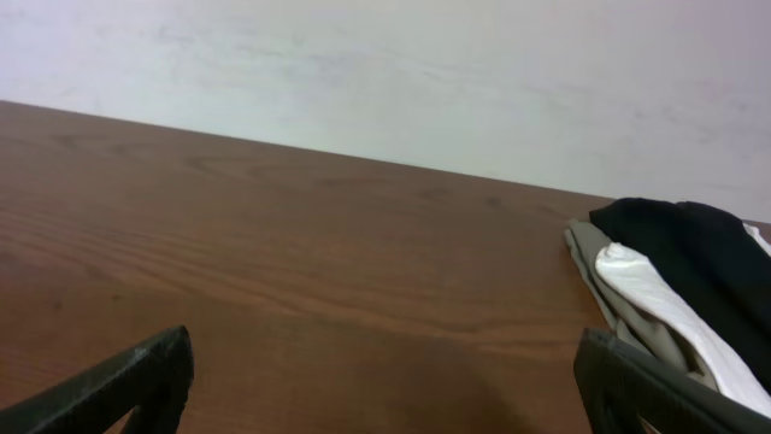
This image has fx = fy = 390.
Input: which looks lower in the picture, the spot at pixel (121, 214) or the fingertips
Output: The fingertips.
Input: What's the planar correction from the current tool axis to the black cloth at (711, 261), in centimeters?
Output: 31.5 centimeters right, 12.3 centimeters down.
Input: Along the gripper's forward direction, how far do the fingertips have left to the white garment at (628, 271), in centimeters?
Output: 24.7 centimeters.
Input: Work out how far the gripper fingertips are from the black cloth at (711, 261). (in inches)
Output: 16.6 inches.
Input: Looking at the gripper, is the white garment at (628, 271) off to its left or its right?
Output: Right.
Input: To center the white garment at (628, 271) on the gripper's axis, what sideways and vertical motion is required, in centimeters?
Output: 23.5 centimeters right, 13.3 centimeters down.
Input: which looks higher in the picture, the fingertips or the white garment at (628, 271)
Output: The white garment at (628, 271).
